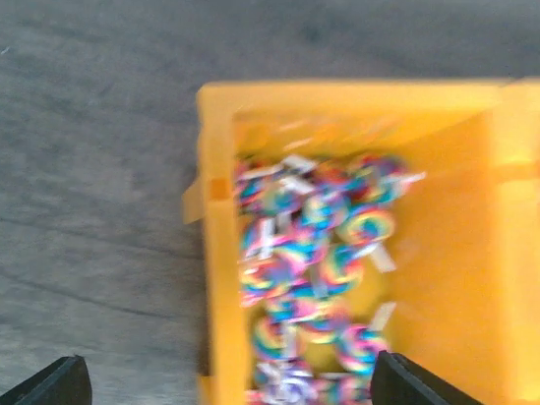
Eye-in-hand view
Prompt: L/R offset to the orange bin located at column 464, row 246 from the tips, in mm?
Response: right by 98 mm

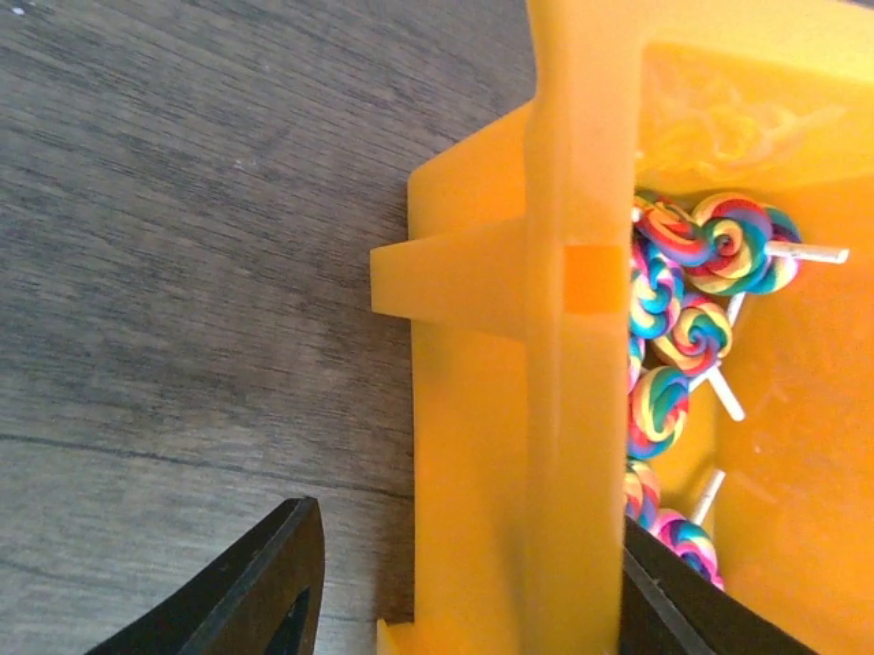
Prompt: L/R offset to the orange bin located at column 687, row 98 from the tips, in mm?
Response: right by 38 mm

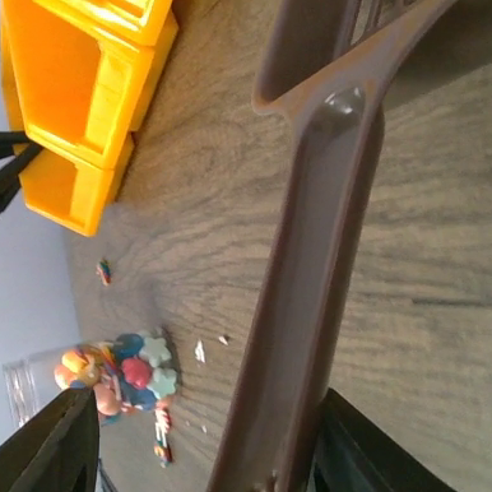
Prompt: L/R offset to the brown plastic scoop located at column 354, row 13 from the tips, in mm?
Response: right by 46 mm

